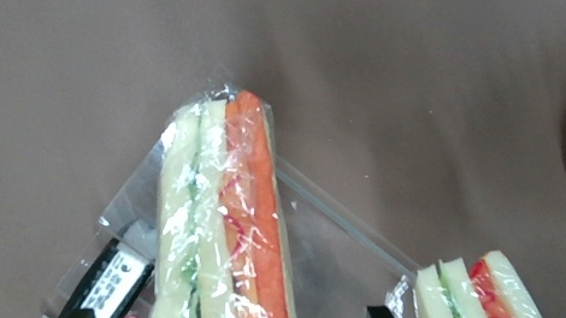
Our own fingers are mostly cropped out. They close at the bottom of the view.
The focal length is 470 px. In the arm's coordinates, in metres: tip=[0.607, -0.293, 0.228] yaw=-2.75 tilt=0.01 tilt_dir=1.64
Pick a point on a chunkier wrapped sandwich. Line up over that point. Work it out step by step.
Chunkier wrapped sandwich: pixel (500, 310)
Spot straight below the gripper: (236, 302)
Gap right in the picture ≈ 0.124 m
Gap up in the picture ≈ -0.035 m
Picture right, in the arm's axes = (cos(yaw), sin(yaw)) = (cos(-2.75), sin(-2.75)) = (-0.924, -0.382)
Picture up, in the arm's axes = (-sin(yaw), cos(yaw)) = (0.382, -0.924)
Move = gap right × picture right + gap up × picture up = 0.124 × (-0.924, -0.382) + (-0.035) × (0.382, -0.924) = (-0.128, -0.015) m
Target = tip + move = (0.607, -0.293) + (-0.128, -0.015) = (0.479, -0.308) m
Length of the move = √((-0.128)² + (-0.015)²) = 0.129 m
Lined up already (within 0.02 m)? 0.129 ≥ 0.02, so no
